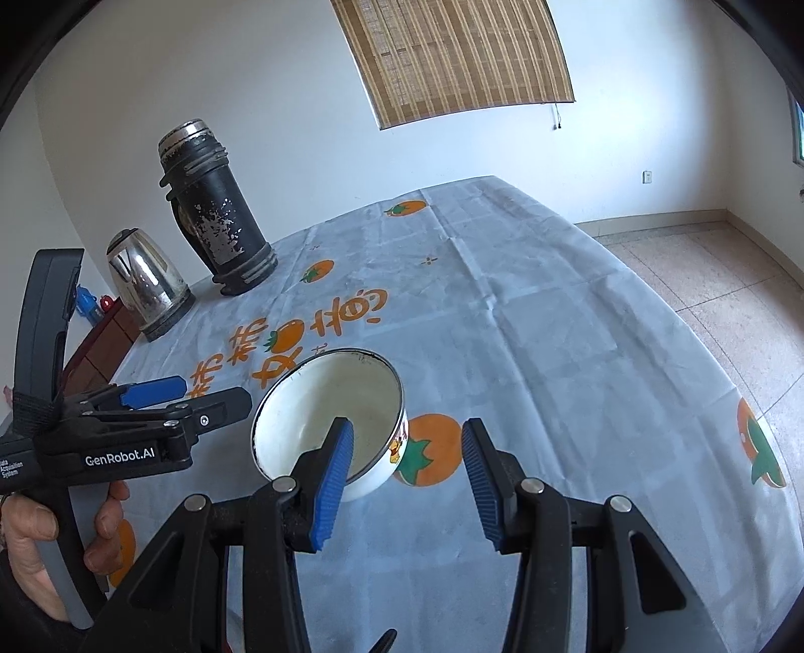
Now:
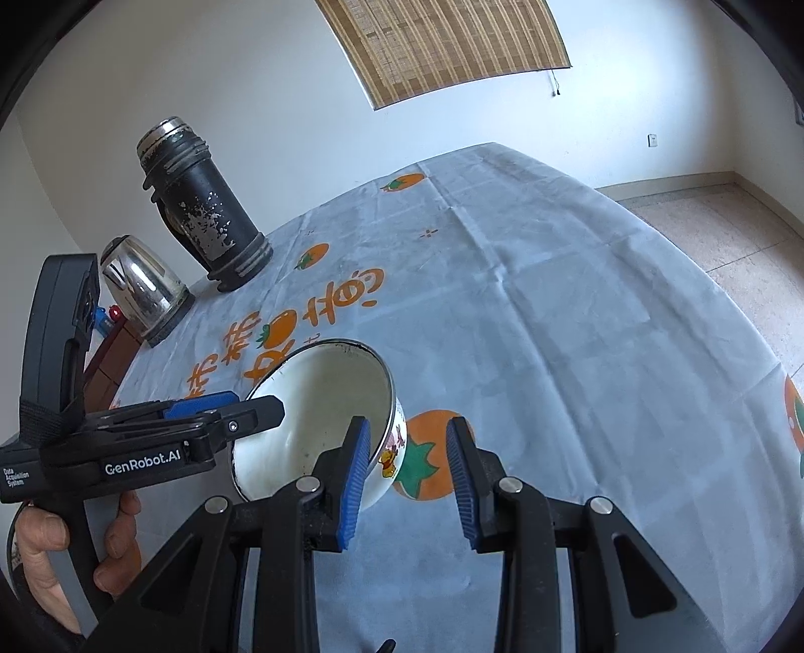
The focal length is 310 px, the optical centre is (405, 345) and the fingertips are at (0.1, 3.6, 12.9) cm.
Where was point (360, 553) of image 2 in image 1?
[363, 531]
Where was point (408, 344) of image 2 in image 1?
[410, 357]
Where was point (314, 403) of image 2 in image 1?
[324, 403]
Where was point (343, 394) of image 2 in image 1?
[354, 396]
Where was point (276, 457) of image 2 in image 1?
[288, 446]
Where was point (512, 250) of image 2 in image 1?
[503, 283]
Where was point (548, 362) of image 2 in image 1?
[527, 380]
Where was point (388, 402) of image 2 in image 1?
[398, 404]
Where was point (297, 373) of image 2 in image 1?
[313, 376]
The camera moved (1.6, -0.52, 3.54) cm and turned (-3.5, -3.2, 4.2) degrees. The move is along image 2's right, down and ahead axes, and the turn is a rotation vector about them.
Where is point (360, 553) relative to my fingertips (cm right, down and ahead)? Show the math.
In image 1: (363, 531)
Lens distortion: too large to triangulate
Depth: about 13.6 cm
Right of the camera: about -2.4 cm
Down from the camera: about 11.0 cm
Offset = (right, down, depth) - fingertips = (-2.4, 11.0, 13.6) - (0.1, 3.6, 12.9) = (-2.5, 7.4, 0.7) cm
Between the fingers? no
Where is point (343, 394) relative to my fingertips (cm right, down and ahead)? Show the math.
In image 1: (354, 396)
Lens distortion: small
Corrected for the turn = (354, 396) rotated by (3.5, 3.2, -4.2) degrees = (375, 379)
Shift in x = 375 - 343 = 32 px
Pixels from centre = 375 - 405 = -30 px
Depth = (focal length * move right - pixels from centre * move ahead) / shift = (310 * 1.6 - (-30) * 3.54) / 32 = (496 - (-106.2)) / 32 = 602.2 / 32 = 18.8 cm
Right of the camera = (x - centre x) * depth / focal length = (343 - 405) * 18.8 / 310 = -3.8 cm
Down from the camera = (y - centre y) * depth / focal length = (394 - 345) * 18.8 / 310 = 3.0 cm
Offset = (right, down, depth) - fingertips = (-3.8, 3.0, 18.8) - (0.1, 3.6, 12.9) = (-3.9, -0.6, 5.9) cm
Between the fingers? no
